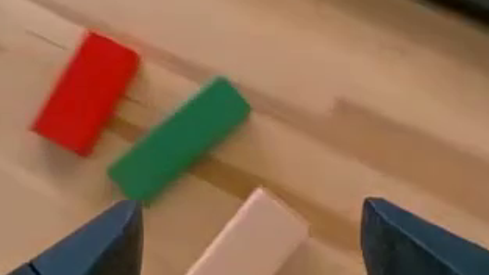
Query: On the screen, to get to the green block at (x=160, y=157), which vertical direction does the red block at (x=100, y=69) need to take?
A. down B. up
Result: A
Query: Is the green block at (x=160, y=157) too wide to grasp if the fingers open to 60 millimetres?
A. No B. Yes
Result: A
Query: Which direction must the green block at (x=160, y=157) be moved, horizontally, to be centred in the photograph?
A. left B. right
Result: B
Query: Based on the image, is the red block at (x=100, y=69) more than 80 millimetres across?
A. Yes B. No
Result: B
